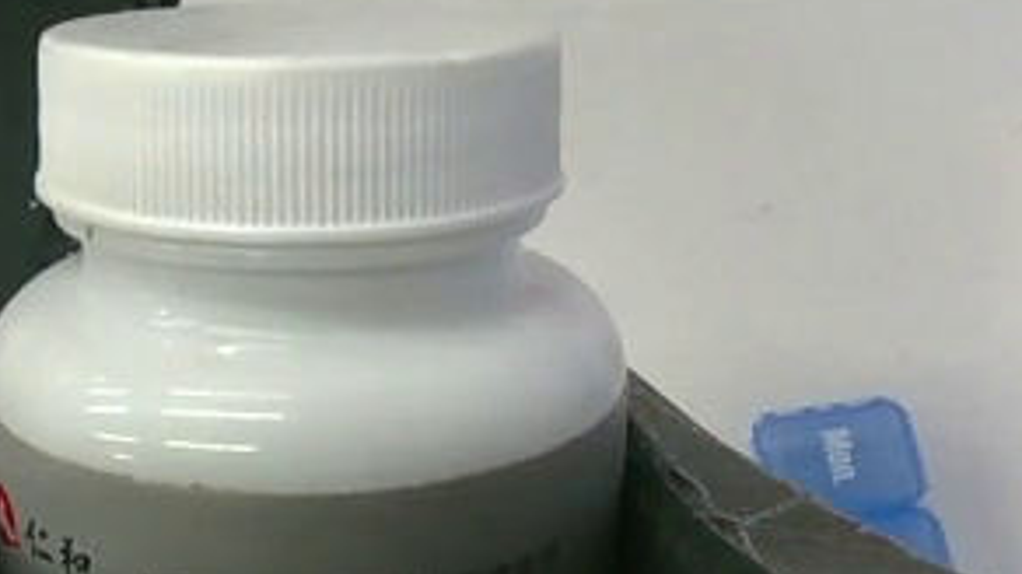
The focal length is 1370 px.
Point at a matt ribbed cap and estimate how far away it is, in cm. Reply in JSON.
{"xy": [271, 127], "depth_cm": 8.3}
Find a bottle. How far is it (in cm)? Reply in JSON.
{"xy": [302, 428], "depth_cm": 8.3}
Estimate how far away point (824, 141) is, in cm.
41.0
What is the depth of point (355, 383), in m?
0.084
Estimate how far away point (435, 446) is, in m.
0.085
